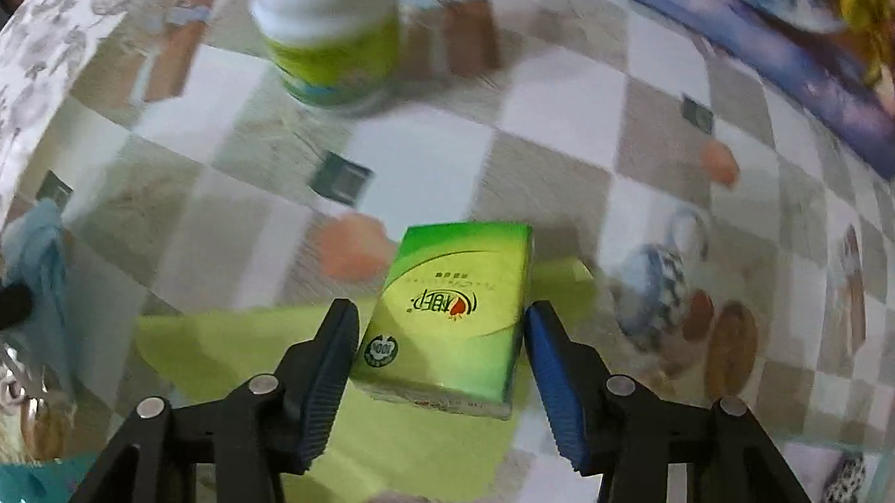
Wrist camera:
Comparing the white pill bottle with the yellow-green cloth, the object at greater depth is the yellow-green cloth.
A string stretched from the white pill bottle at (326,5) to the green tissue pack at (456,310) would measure 4in.
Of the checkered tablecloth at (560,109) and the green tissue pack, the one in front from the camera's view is the green tissue pack.
